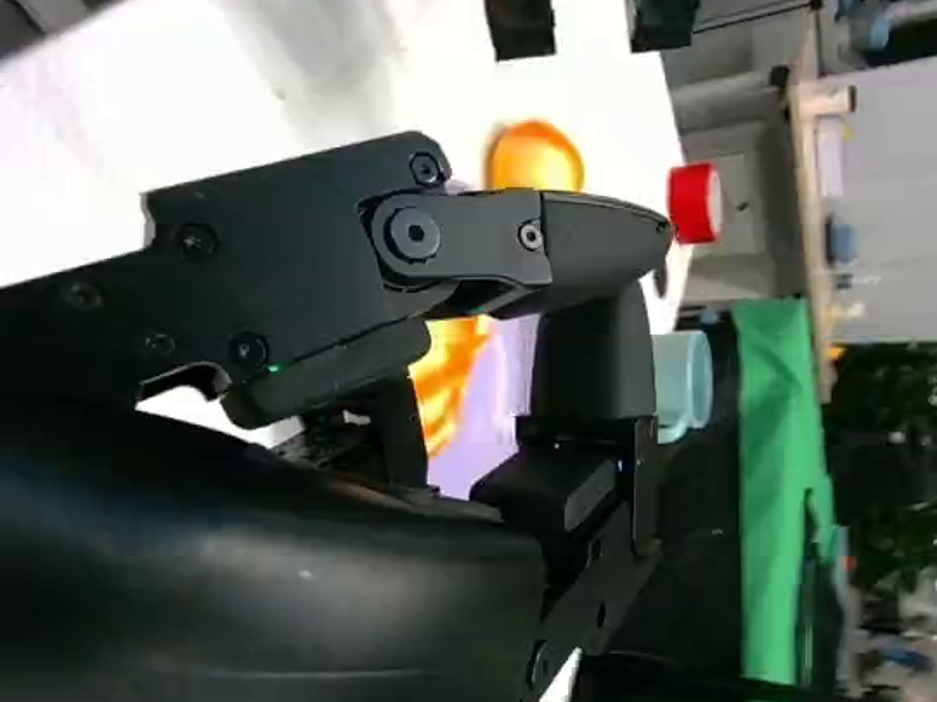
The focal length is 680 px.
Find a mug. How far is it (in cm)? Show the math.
Location: (688, 373)
Endpoints: (681, 331), (687, 432)
Size in the image = √((687 − 681)² + (432 − 331)²) = 101 px
True size ≈ 8.1 cm
Distance from the camera = focal length × true size / size in the image = 680 × 8.1 / 101 = 54.5 cm
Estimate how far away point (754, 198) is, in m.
2.217
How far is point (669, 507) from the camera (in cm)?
106.6
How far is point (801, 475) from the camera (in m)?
1.175
